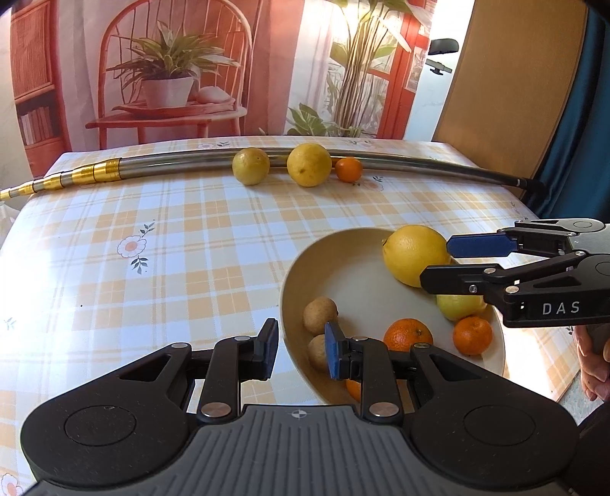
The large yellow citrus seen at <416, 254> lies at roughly 9 inches from the camera.
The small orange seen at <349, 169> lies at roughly 15 inches from the camera.
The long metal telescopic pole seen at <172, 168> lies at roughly 13 inches from the camera.
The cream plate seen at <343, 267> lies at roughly 10 inches from the camera.
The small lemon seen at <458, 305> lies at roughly 8 inches from the camera.
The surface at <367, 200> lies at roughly 14 inches from the camera.
